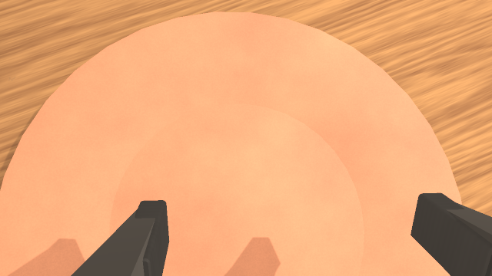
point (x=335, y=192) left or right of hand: Right.
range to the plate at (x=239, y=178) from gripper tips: 7.5 cm.
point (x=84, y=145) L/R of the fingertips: Left.
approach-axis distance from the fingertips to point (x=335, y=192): 7.0 cm.
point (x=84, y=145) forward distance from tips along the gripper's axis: 7.0 cm.
